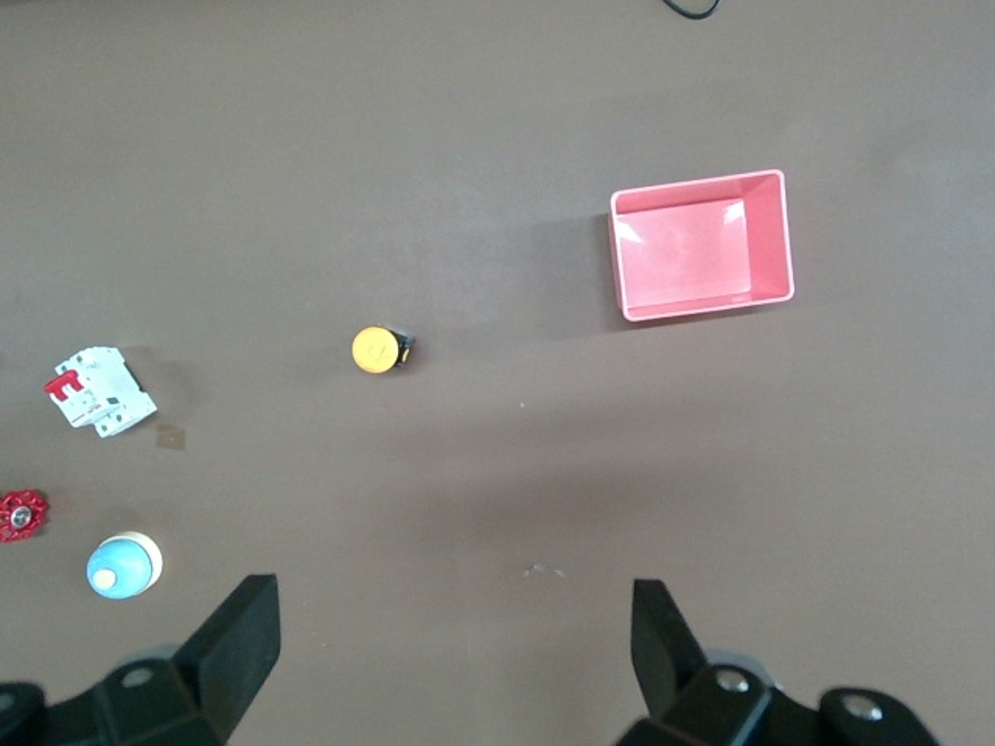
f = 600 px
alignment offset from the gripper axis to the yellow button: 0.090 m left and 0.045 m up
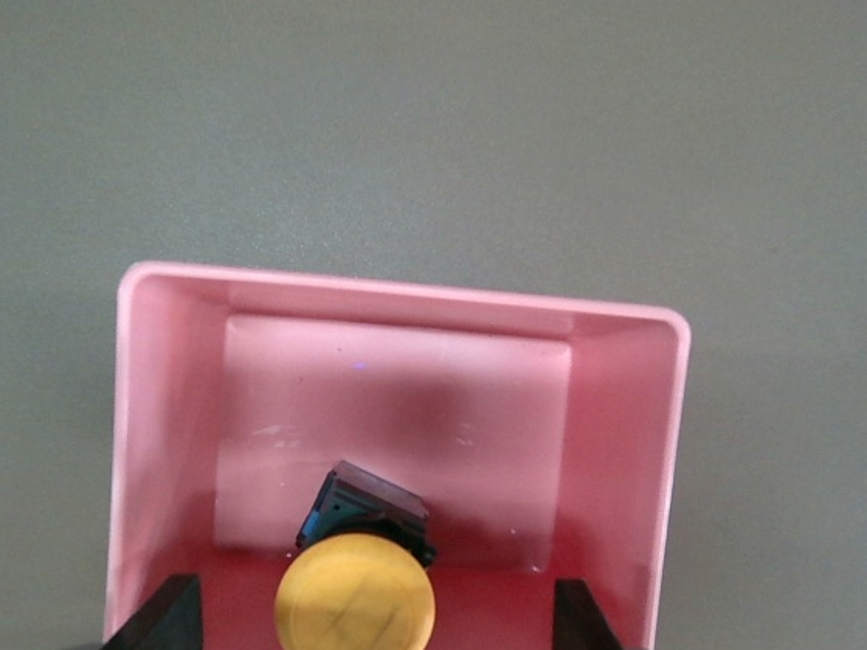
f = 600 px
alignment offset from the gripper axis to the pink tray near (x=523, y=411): 0.049 m right and 0.039 m up
